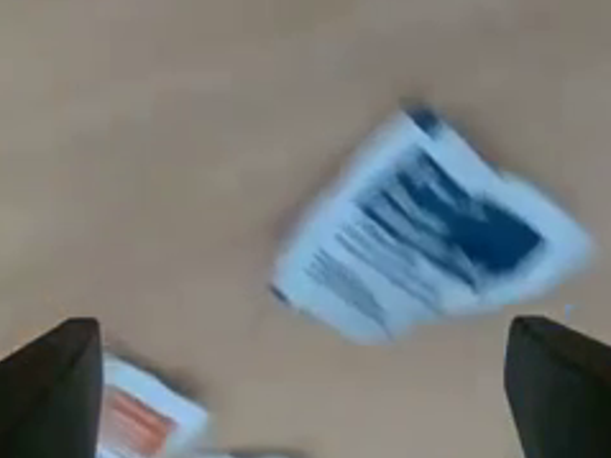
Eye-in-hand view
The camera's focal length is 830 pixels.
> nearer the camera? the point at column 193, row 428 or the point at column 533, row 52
The point at column 533, row 52
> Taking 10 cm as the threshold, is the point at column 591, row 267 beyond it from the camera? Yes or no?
Yes
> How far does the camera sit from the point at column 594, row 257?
17.4 cm
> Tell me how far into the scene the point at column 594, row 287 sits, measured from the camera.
17.8 cm
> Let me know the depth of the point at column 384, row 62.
15.3 cm
